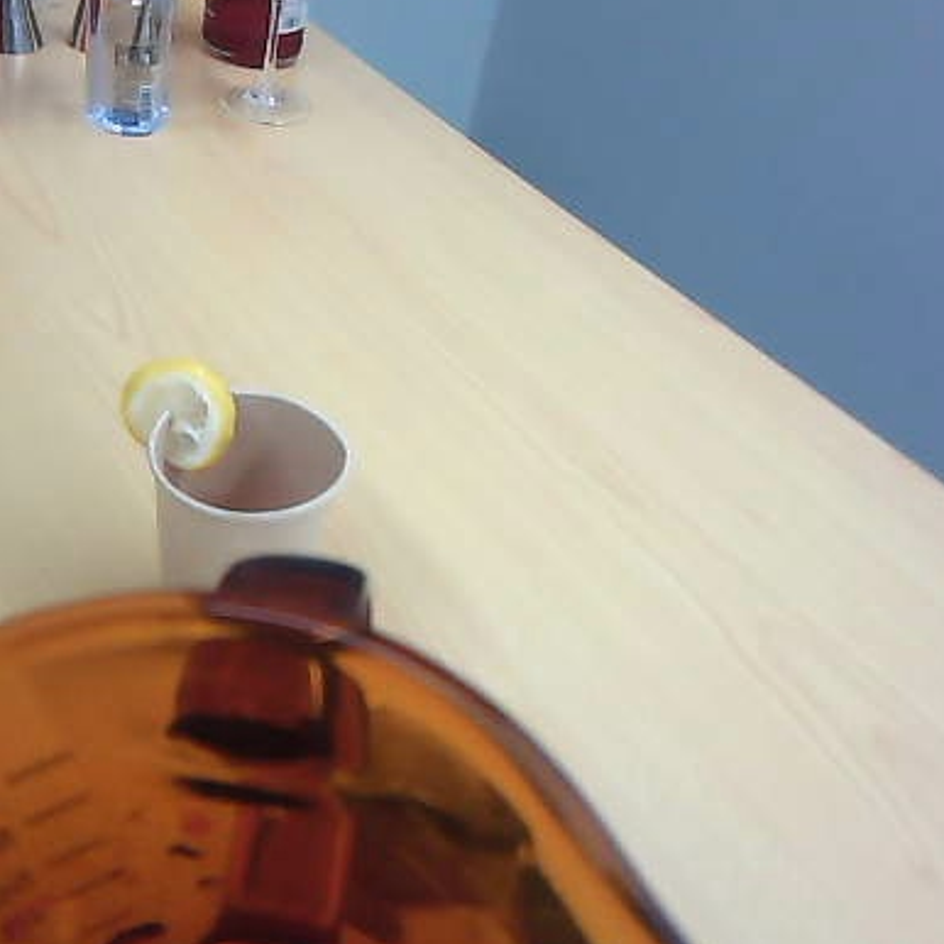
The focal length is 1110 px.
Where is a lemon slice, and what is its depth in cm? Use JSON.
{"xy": [179, 390], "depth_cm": 41.6}
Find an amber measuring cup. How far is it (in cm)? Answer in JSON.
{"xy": [103, 813], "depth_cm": 8.2}
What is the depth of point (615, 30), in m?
2.184
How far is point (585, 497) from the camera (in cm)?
57.2
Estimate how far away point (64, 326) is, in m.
0.621
